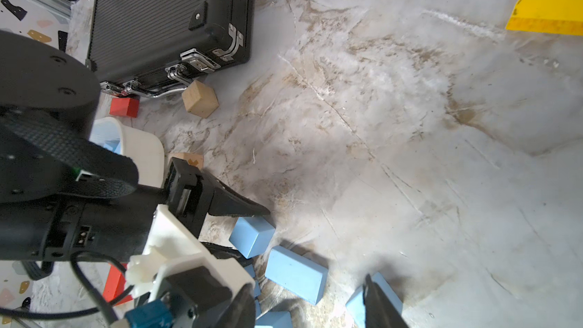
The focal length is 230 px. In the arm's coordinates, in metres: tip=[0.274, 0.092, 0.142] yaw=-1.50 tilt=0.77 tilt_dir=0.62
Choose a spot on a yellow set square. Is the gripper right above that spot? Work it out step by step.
Yellow set square: pixel (575, 16)
Spot straight below the gripper: (377, 247)
Error right in the picture ≈ 0.141 m
Error up in the picture ≈ 0.150 m
Picture right, in the arm's axes = (cos(yaw), sin(yaw)) = (cos(-1.50), sin(-1.50)) = (0.071, -0.997)
Picture up, in the arm's axes = (-sin(yaw), cos(yaw)) = (0.997, 0.071)
Move = error right * picture right + error up * picture up = 0.141 * (0.071, -0.997) + 0.150 * (0.997, 0.071) = (0.160, -0.130) m
New position = tip + move = (0.274, 0.092) + (0.160, -0.130) = (0.434, -0.038) m
Length of the move = sqrt(0.160^2 + (-0.130)^2) = 0.206 m
Lined up (within 0.02 m)? 0.206 >= 0.02, so no
